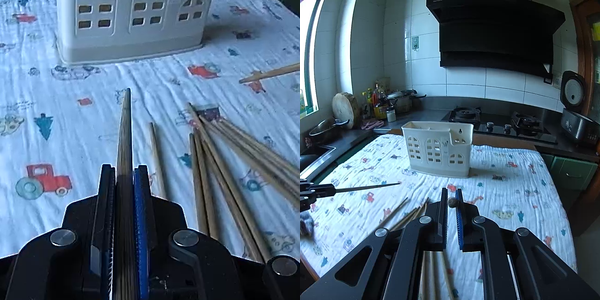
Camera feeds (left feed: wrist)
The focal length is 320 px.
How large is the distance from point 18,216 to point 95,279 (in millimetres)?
188

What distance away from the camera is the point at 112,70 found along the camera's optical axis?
36.5 centimetres

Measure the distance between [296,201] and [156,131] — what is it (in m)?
0.152

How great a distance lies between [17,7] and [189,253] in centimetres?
48.4

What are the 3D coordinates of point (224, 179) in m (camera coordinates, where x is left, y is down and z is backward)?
(-0.067, 0.027, -0.282)

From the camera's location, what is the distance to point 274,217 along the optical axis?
0.877 ft

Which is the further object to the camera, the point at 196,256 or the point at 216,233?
the point at 216,233

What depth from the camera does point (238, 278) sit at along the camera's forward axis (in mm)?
65

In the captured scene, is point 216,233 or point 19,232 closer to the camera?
point 19,232

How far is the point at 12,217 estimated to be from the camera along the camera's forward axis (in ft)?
0.759

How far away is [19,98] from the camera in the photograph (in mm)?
313

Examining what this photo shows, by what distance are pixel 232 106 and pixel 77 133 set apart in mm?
173

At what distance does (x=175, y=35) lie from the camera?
383 millimetres

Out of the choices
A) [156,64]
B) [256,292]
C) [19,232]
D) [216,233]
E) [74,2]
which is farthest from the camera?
[156,64]

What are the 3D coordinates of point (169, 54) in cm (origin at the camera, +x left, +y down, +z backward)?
(-2.6, -12.2, -40.1)

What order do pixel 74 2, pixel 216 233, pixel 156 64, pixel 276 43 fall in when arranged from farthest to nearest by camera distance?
pixel 276 43 → pixel 156 64 → pixel 74 2 → pixel 216 233

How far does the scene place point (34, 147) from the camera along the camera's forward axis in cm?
27.6

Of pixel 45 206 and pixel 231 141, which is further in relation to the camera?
pixel 231 141

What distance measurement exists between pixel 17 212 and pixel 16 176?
35mm

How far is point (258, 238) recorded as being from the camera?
0.810 ft

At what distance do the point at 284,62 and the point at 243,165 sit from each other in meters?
0.227

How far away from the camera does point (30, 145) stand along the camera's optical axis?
27.7 cm

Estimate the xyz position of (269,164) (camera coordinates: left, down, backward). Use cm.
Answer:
(-11.6, 1.7, -29.9)
